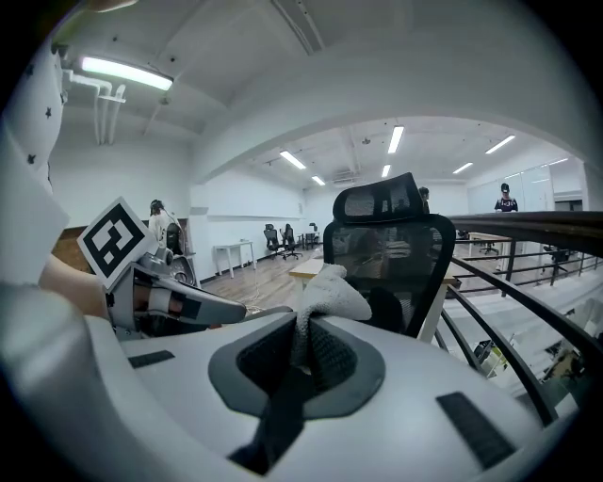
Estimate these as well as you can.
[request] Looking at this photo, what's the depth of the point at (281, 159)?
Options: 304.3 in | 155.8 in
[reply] 155.8 in
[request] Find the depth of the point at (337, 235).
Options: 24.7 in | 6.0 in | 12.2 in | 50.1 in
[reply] 24.7 in
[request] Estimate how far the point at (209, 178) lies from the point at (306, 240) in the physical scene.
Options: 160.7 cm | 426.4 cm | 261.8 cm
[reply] 426.4 cm
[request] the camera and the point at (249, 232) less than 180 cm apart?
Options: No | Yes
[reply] No
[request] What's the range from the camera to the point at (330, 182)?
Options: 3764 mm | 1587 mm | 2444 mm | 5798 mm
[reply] 5798 mm
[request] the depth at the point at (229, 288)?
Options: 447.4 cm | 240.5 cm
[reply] 240.5 cm
